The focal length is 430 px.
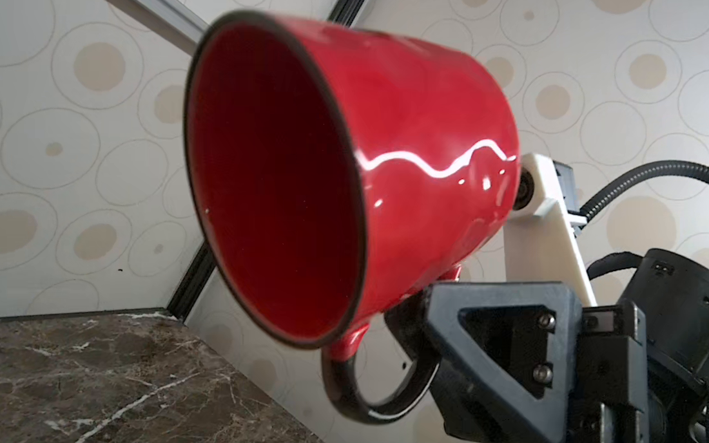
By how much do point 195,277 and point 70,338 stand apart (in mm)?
267

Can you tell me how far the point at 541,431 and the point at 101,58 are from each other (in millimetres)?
634

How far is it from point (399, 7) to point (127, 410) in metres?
0.745

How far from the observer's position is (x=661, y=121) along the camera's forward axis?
630 millimetres

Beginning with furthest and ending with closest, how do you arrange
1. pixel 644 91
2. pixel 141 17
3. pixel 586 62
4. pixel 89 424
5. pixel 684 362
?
1. pixel 586 62
2. pixel 644 91
3. pixel 141 17
4. pixel 89 424
5. pixel 684 362

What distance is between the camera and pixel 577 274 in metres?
0.206

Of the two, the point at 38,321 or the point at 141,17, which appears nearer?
the point at 141,17

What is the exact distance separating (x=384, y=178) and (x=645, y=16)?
800mm

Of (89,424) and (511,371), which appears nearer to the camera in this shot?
(511,371)

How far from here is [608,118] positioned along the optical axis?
66.3 cm

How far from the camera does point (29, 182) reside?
0.615 meters

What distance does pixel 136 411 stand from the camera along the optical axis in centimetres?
58.6

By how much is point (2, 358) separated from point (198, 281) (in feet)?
1.166

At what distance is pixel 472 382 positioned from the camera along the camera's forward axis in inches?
6.16

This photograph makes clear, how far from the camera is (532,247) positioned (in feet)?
0.730

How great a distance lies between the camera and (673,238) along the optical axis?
0.605 m

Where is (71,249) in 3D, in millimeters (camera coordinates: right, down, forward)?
(-391, 38, 703)

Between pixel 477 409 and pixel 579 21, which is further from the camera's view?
pixel 579 21

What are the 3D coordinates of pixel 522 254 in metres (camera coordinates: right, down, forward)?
(0.094, 0.017, 0.228)

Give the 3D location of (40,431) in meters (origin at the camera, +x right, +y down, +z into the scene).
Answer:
(-0.307, 0.198, 0.499)

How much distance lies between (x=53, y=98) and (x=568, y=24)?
0.753m

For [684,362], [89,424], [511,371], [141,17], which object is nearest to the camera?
[511,371]

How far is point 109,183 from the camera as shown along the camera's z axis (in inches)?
27.40
